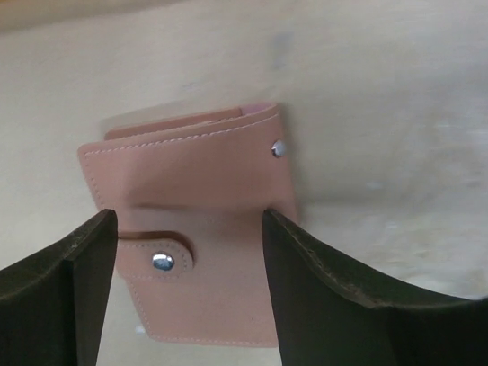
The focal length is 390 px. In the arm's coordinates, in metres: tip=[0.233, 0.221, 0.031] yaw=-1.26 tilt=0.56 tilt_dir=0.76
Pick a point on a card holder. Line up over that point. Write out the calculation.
Card holder: at (187, 173)
Spot straight below the gripper: (199, 198)
Offset right in the picture ≈ -0.005 m
Offset up in the picture ≈ 0.012 m
Picture right, in the arm's axes = (cos(yaw), sin(yaw)) = (cos(-1.26), sin(-1.26)) = (0.306, -0.952)
Picture up, in the arm's axes = (-sin(yaw), cos(yaw)) = (0.952, 0.306)
Move = offset right * picture right + offset up * picture up = -0.005 * (0.306, -0.952) + 0.012 * (0.952, 0.306) = (0.010, 0.008) m
Target = tip + move = (0.233, 0.221) + (0.010, 0.008) = (0.243, 0.229) m
Distance to move = sqrt(0.010^2 + 0.008^2) = 0.013 m
Already lined up (within 0.02 m)? 0.013 < 0.02, so yes
